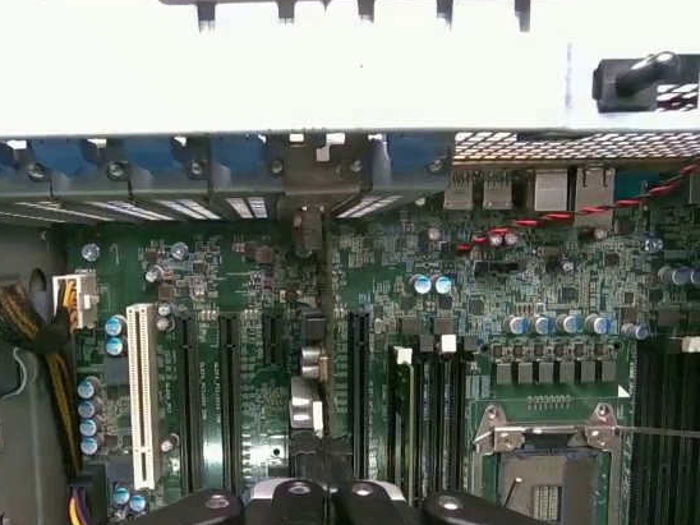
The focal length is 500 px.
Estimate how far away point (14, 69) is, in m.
0.085
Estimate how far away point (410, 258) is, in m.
0.241
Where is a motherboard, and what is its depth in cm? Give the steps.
Position in the image: (460, 350)
Endpoints: (75, 343), (649, 372)
Size in pixels = √((649 - 75)² + (372 - 343)²) = 575 px
Actual size ≈ 28.2 cm
Distance = focal length × actual size / size in pixels = 500 × 28.2 / 575 = 24.5 cm
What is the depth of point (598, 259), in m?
0.243
